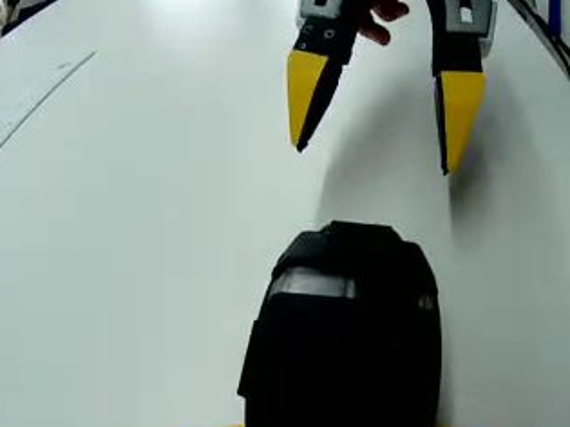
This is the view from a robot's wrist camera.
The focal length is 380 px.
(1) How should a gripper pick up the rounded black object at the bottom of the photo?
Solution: Close gently on its sides
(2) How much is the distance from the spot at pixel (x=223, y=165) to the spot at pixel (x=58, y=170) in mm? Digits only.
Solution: 145
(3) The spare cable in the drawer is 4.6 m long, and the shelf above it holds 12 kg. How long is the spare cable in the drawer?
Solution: 4.6 m
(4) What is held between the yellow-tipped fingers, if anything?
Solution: Nothing
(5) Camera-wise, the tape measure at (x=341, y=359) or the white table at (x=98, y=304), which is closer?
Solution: tape measure
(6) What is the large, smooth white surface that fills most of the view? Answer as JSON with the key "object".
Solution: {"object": "table"}
